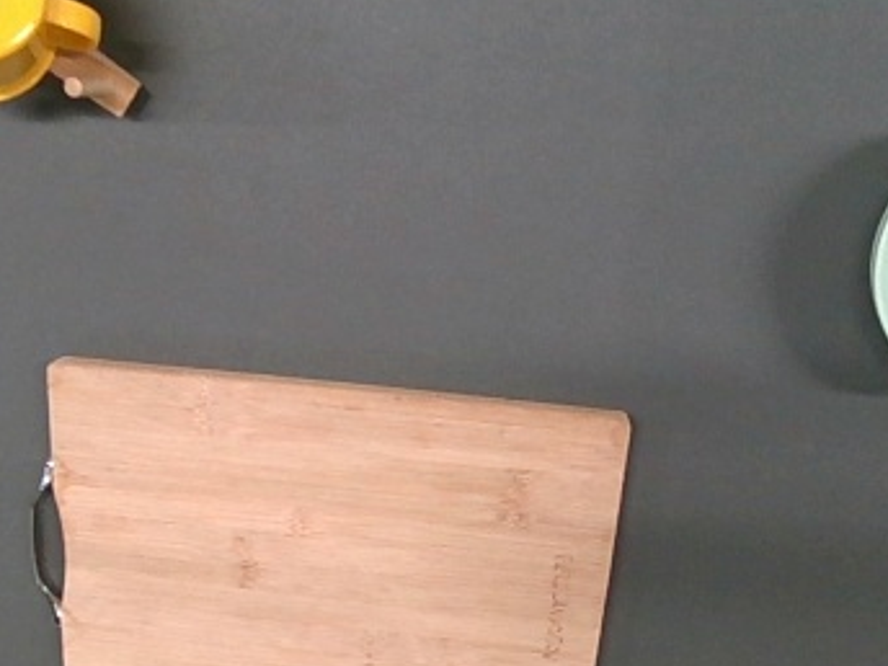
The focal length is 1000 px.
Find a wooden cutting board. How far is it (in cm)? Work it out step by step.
Location: (316, 566)
Edge pixels: (65, 539), (604, 597)
Size in pixels = sqrt((604 - 65)^2 + (597 - 539)^2) = 542 px
Actual size ≈ 32.5 cm
Distance = focal length * actual size / size in pixels = 1000 * 32.5 / 542 = 60.0 cm
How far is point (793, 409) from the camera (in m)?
0.55
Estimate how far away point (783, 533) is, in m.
0.57
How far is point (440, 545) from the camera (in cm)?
58.1
